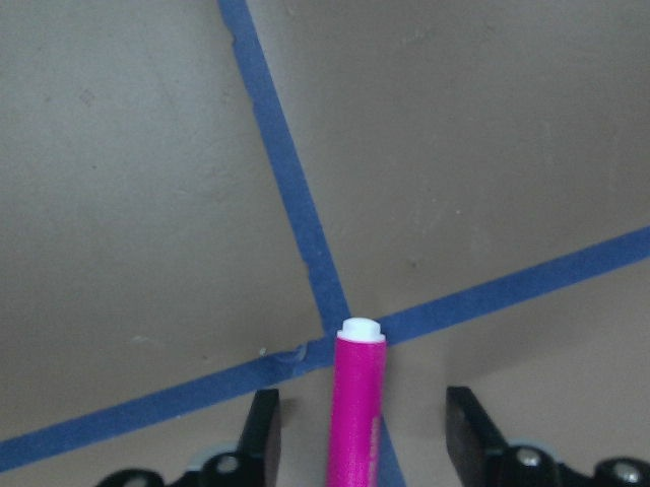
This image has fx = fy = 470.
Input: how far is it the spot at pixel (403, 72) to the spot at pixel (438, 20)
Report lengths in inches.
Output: 0.9
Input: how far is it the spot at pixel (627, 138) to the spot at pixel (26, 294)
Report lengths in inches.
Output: 8.5
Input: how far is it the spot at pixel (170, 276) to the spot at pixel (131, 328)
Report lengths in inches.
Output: 0.9
